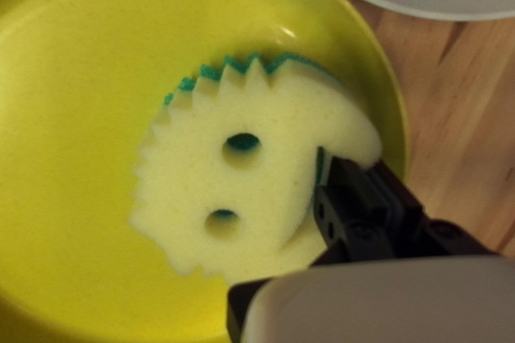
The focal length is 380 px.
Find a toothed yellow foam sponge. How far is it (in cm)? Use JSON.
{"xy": [244, 121], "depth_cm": 13.7}
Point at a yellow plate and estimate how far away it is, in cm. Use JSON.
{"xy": [22, 83], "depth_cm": 16.6}
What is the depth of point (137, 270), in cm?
22.5
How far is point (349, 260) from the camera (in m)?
0.10
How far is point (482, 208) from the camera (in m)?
0.23
